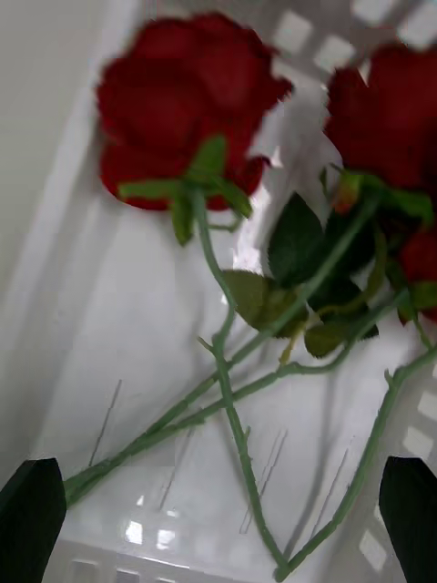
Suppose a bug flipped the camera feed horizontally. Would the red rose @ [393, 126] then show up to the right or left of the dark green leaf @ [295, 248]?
left

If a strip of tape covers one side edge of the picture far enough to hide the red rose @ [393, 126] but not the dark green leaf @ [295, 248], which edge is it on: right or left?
right

